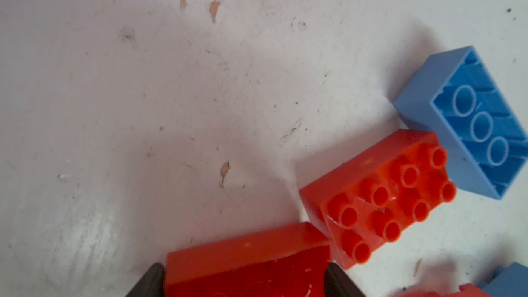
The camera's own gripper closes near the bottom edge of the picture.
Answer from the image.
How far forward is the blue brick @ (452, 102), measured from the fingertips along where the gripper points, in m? About 0.042 meters
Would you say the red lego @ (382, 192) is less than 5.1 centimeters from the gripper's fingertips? No
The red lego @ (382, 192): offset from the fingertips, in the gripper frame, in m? Right by 0.059 meters / up by 0.020 meters / forward by 0.023 meters
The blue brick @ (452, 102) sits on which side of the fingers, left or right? Right
